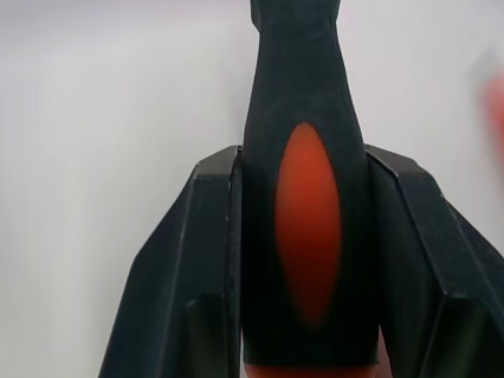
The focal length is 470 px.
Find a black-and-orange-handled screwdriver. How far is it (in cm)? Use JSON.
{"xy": [307, 242], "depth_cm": 7.4}
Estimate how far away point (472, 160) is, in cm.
19.4
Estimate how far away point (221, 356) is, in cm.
6.0
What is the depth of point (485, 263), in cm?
6.2
